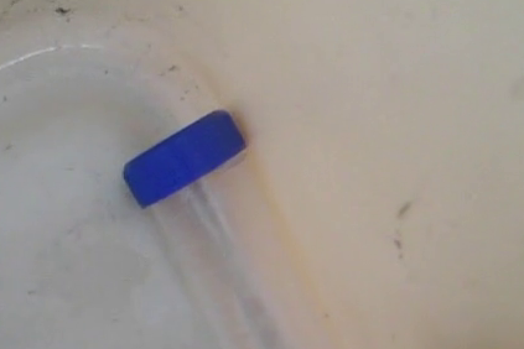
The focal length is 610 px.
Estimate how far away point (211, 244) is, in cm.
18.1
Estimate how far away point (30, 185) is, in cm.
18.1
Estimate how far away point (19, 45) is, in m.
0.172
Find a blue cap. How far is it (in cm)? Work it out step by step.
Location: (195, 151)
Endpoints: (130, 188), (237, 127)
Span in pixels = √((237 - 130)² + (188 - 127)²) = 123 px
Physical span ≈ 3.3 cm
Depth = focal length · physical span / span in pixels = 610 · 3.3 / 123 = 16.4 cm
